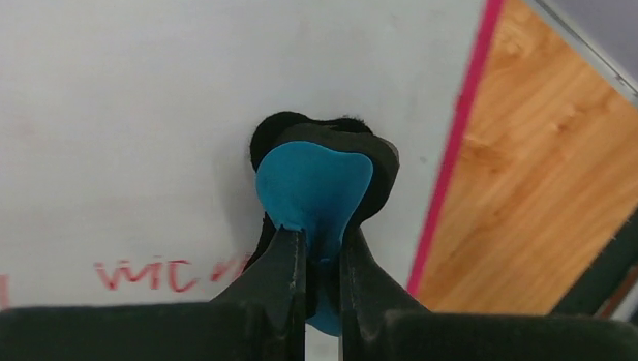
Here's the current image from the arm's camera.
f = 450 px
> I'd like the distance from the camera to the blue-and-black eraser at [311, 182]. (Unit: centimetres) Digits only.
12.4
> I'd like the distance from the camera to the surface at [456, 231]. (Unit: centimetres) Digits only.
31.6
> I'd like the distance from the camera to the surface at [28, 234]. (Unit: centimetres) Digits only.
12.7
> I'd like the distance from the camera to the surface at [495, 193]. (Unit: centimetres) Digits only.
33.2
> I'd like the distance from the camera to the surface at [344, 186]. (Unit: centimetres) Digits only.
12.6
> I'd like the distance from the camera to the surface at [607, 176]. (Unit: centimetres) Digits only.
35.6
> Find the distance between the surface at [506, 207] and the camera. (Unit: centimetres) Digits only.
33.0
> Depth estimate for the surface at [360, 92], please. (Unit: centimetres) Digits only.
12.0
